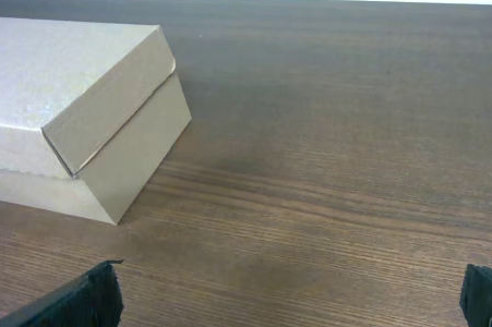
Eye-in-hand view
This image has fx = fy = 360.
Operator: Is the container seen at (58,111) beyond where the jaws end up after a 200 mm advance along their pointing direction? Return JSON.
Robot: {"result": false}
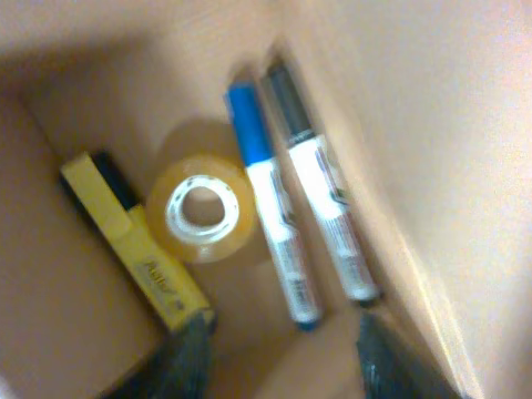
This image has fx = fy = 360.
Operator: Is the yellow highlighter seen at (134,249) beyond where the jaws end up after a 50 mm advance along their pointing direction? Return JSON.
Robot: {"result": true}
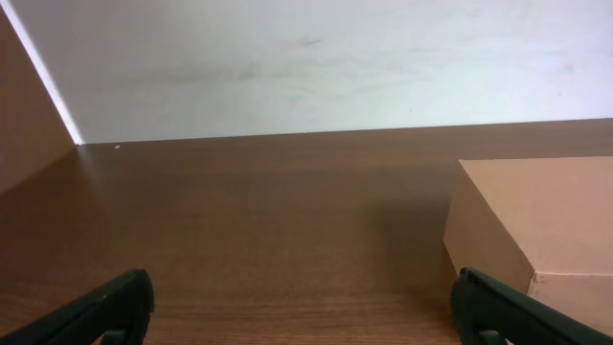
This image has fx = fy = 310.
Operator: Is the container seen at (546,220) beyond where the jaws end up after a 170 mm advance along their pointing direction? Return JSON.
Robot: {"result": false}
